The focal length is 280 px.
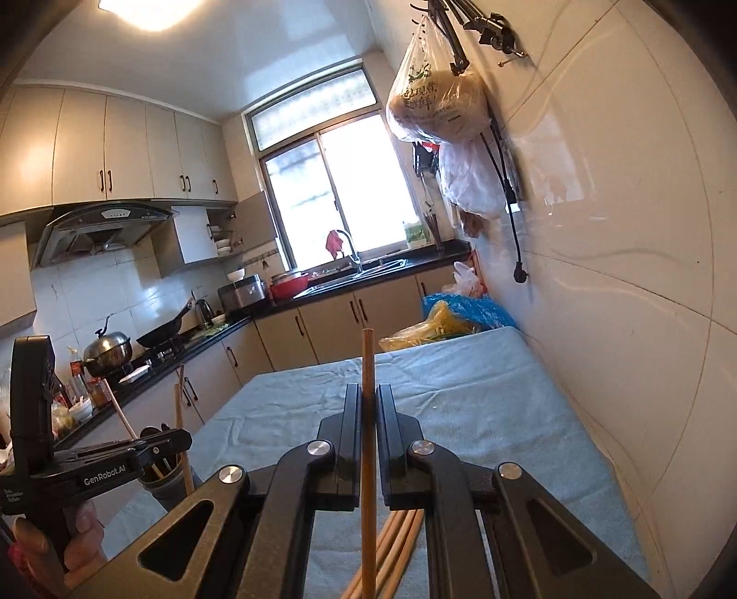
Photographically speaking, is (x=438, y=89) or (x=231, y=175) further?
(x=231, y=175)

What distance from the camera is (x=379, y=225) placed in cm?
213.2

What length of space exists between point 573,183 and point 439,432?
1.388ft

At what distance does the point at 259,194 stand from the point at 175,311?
3.856 feet

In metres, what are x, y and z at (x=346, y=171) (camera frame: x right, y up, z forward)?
(-0.138, 1.176, 2.052)

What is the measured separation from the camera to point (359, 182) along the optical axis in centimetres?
206.1

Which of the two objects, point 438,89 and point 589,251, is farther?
point 438,89

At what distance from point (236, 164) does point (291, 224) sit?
0.792 m

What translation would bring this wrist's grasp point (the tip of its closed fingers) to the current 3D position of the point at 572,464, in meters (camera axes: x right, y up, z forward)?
(0.227, -0.123, 0.084)

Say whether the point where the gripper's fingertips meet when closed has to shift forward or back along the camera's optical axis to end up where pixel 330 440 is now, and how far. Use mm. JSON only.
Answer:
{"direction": "back", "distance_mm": 44}

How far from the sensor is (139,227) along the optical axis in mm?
1192

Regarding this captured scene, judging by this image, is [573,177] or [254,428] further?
[254,428]

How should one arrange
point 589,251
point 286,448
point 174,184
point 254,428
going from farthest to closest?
point 174,184 → point 254,428 → point 286,448 → point 589,251

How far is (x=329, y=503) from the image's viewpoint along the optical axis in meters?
0.065

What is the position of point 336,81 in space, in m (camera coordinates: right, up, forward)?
(-0.244, 2.109, 1.856)

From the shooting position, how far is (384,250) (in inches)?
85.08

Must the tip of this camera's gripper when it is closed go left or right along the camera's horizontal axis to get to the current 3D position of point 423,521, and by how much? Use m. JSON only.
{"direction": "right", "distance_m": 0.059}

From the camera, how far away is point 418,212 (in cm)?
201.3

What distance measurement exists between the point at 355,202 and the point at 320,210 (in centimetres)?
31.5

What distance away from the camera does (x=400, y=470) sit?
73mm

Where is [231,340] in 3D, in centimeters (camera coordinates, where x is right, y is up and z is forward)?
(-79.6, -13.6, 157.1)

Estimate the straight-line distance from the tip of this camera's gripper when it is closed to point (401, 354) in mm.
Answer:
536

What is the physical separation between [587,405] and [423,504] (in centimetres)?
54.9

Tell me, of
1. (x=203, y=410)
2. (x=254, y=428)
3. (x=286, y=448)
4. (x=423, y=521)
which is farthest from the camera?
(x=203, y=410)

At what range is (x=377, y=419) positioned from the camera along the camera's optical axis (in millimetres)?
99

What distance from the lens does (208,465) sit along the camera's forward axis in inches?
15.77

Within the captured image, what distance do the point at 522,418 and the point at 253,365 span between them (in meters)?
1.684
